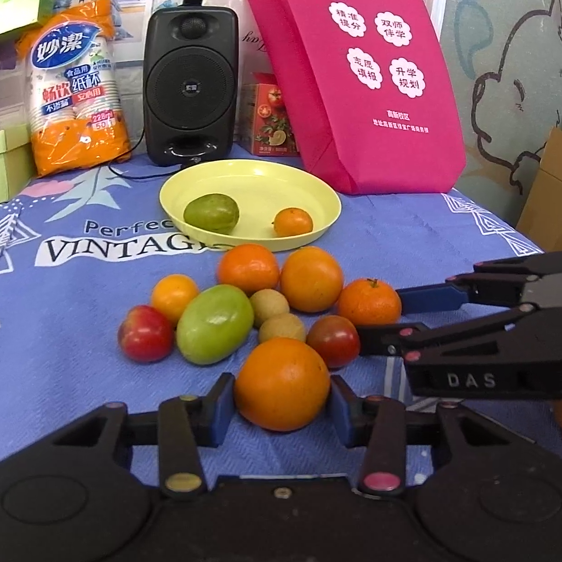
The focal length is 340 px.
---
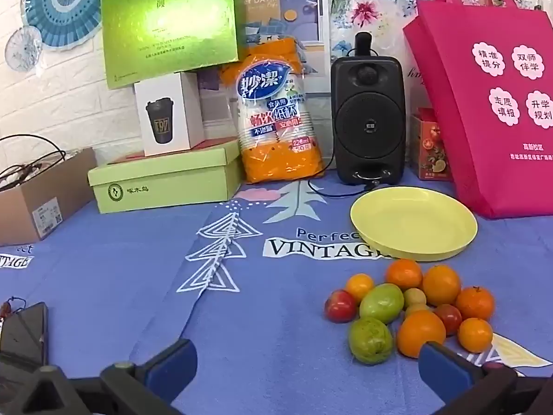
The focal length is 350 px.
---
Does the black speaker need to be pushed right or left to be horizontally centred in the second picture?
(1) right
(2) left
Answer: 2
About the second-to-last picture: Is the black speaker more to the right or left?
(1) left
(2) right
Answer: 1
